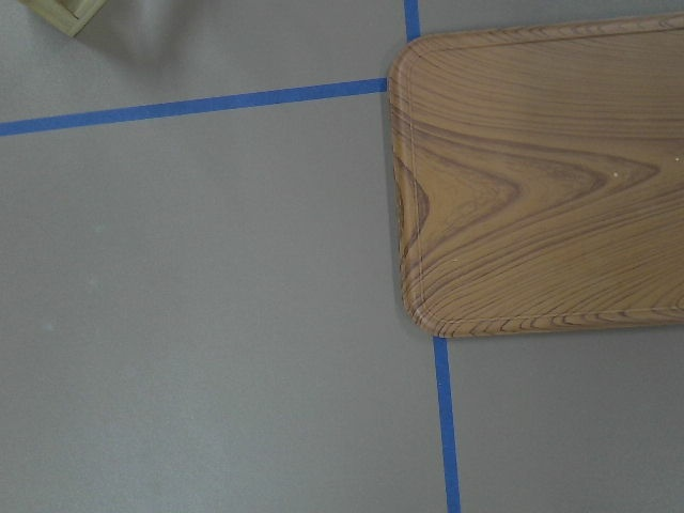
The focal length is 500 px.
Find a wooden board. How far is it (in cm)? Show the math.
Position in the image: (538, 136)
Edge pixels: (534, 27), (553, 329)
Apparent span = √((553 − 534)² + (329 − 27)²) = 303 px
Physical span ≈ 21.4 cm
Depth = focal length × physical span / apparent span = 500 × 21.4 / 303 = 35.3 cm
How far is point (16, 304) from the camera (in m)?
0.397
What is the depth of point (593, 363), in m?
0.368
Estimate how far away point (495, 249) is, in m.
0.358
